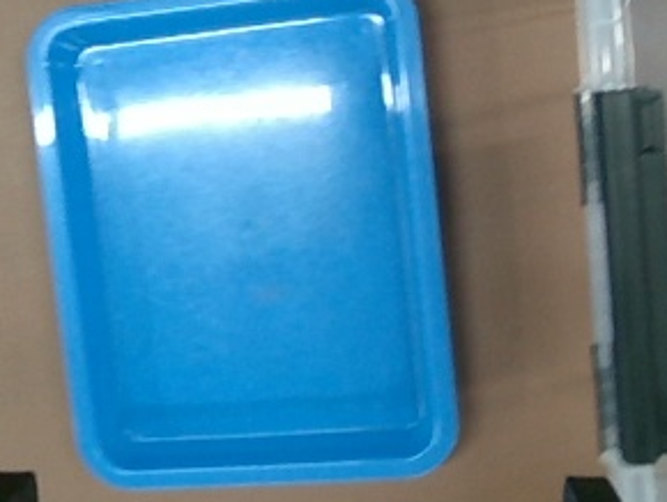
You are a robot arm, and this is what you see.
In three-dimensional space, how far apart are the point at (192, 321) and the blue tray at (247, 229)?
They're about 7.7 cm apart.
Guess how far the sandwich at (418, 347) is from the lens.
I'd need a view that shows the sandwich, and this one doesn't.
